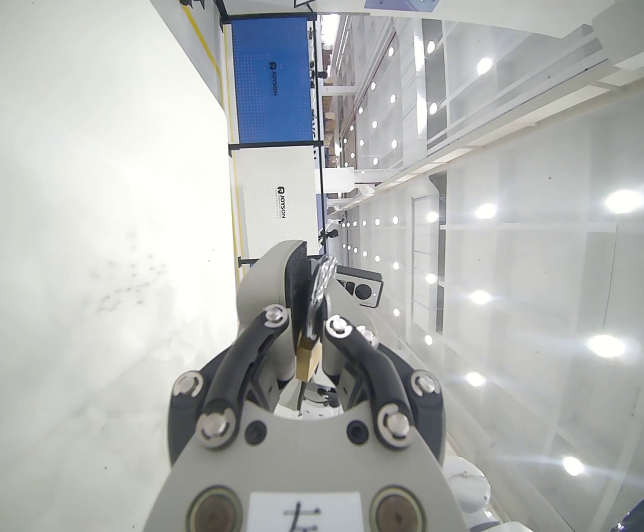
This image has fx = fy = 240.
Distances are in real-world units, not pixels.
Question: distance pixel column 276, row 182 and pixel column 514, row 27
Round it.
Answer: 392 cm

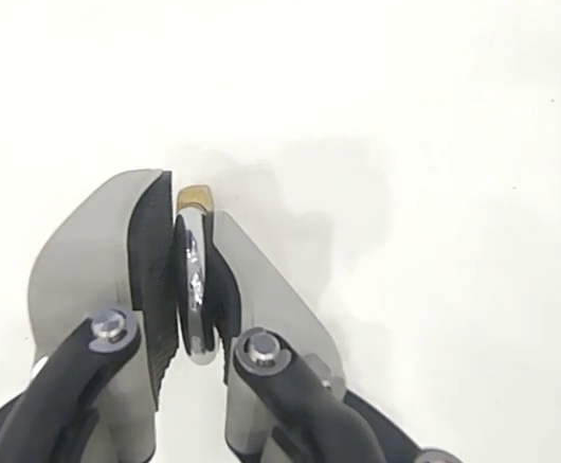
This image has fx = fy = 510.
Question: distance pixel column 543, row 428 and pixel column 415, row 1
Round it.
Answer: 14 cm

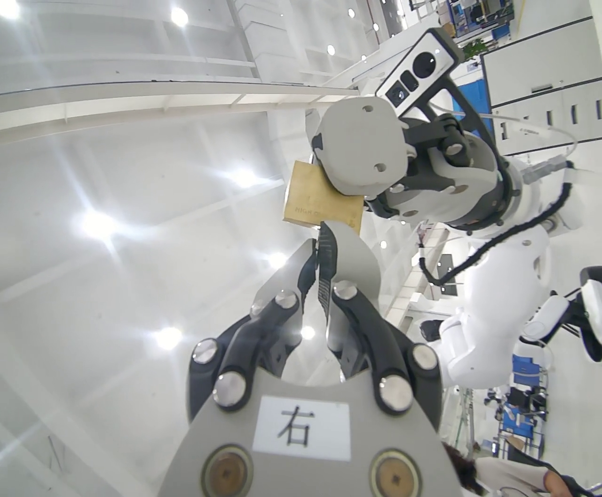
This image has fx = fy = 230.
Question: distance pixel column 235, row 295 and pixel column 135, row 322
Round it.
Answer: 120 cm

